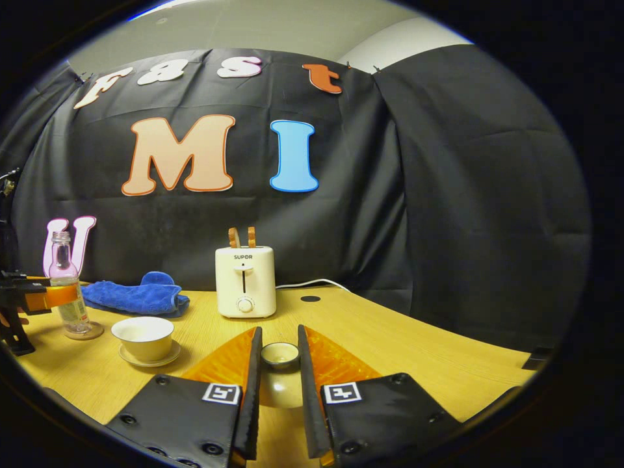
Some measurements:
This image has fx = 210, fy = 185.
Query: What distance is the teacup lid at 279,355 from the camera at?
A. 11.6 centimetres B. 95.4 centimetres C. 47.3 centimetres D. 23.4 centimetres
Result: A
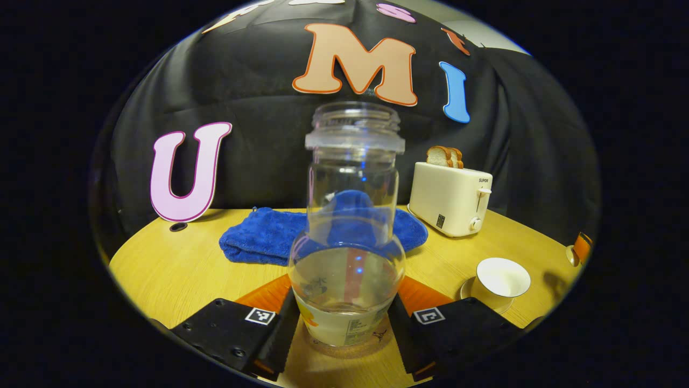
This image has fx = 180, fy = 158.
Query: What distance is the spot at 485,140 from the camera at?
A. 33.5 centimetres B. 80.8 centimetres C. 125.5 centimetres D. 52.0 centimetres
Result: D
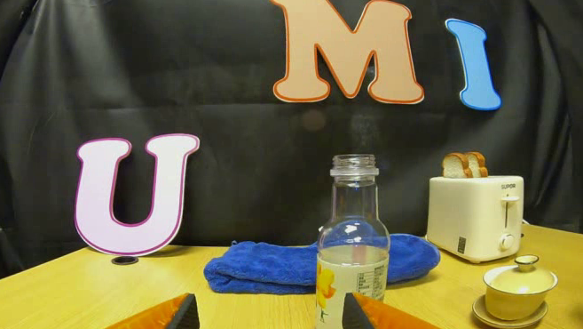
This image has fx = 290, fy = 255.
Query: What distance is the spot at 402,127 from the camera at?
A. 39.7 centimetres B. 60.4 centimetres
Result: B
